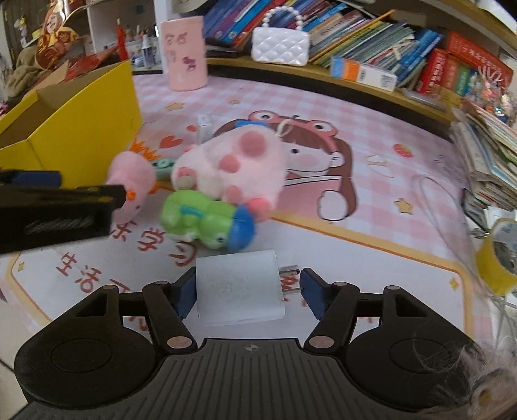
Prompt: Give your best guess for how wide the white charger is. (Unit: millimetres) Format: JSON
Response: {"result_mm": 44}

